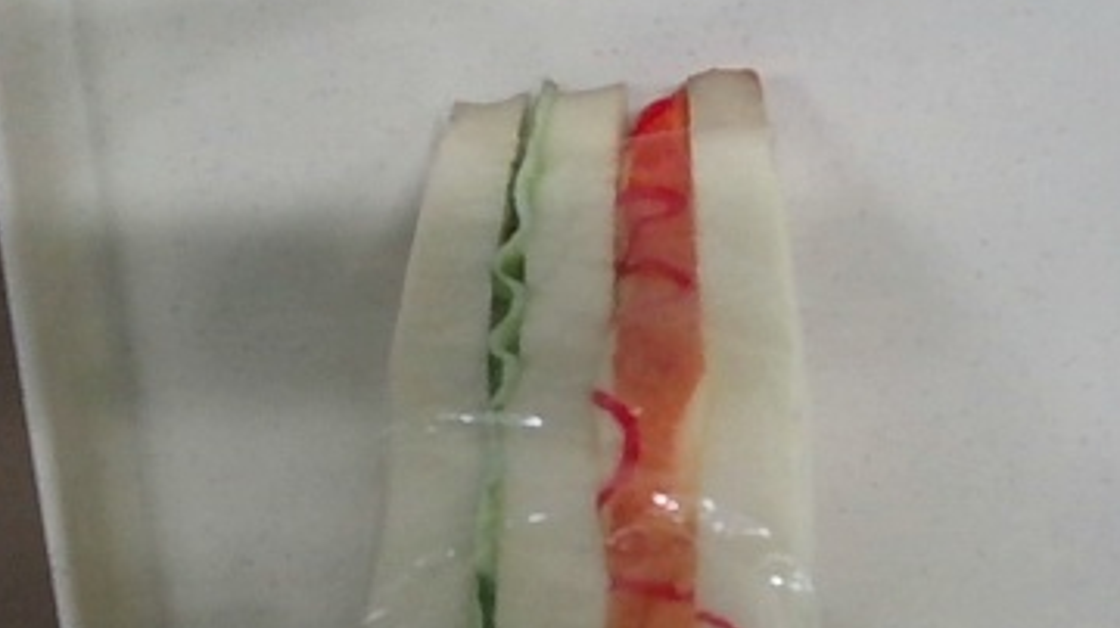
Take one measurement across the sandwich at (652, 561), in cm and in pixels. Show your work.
Real size ≈ 4.9 cm
Opposite edges: (374, 561), (810, 561)
Size in pixels = 810 − 374 = 436 px
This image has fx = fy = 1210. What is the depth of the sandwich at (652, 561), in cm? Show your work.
Depth = focal length × real size ÷ size in pixels = 1210 × 4.9 ÷ 436 = 13.6 cm
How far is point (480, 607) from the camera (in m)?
0.133
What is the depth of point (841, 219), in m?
0.189
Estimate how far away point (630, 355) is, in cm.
14.8
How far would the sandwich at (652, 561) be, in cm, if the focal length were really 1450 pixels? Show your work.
Depth = focal length × real size ÷ size in pixels = 1450 × 4.9 ÷ 436 = 16.3 cm
